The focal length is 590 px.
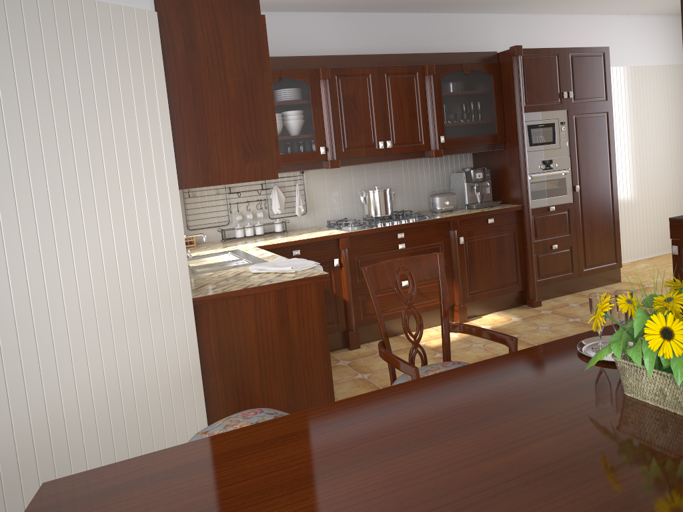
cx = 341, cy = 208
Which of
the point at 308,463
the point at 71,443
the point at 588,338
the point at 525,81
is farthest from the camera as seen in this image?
the point at 525,81

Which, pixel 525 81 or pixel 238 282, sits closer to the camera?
pixel 238 282

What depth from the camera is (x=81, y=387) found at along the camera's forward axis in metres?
1.94

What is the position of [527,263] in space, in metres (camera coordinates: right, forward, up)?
(1.47, 4.64, -0.43)

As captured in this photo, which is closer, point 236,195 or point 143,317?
point 143,317

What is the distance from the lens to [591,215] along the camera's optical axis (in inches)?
195

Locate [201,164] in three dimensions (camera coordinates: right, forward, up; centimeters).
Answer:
(-57, 241, 18)

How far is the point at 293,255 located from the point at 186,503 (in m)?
2.88

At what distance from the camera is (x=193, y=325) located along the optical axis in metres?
2.34

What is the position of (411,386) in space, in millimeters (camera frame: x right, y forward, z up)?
(170, 1421, -428)

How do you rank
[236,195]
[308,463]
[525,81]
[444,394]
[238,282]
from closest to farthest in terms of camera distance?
1. [308,463]
2. [444,394]
3. [238,282]
4. [236,195]
5. [525,81]

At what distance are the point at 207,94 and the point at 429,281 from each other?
2475 millimetres

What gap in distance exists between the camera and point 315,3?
424 cm

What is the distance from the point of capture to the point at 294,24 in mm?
4442

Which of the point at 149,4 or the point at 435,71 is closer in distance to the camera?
the point at 149,4

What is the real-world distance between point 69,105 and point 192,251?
1.97 metres

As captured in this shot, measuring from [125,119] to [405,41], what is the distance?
319cm

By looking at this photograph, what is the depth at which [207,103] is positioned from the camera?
7.92ft

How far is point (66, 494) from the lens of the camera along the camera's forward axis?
42.6 inches

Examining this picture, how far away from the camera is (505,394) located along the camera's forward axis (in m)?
1.32

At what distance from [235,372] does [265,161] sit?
2.95 feet

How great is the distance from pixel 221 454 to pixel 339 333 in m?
2.93

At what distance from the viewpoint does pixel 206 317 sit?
7.96ft
